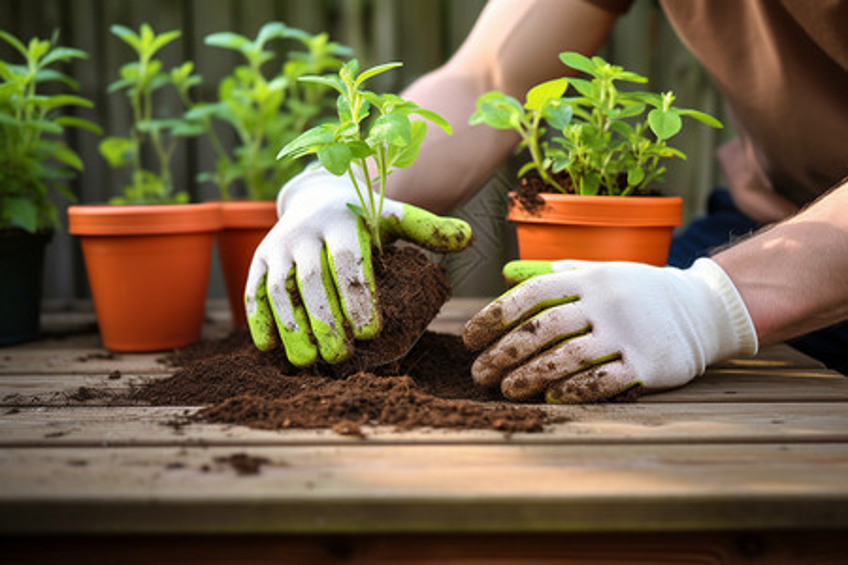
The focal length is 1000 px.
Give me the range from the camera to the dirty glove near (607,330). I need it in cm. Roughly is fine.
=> 72 cm
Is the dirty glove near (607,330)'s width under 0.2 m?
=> yes
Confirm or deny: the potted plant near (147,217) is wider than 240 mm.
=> no
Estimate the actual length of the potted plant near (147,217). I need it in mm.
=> 290 mm
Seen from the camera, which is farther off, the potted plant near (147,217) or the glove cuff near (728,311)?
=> the potted plant
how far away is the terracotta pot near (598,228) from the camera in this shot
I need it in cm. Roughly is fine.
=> 80 cm
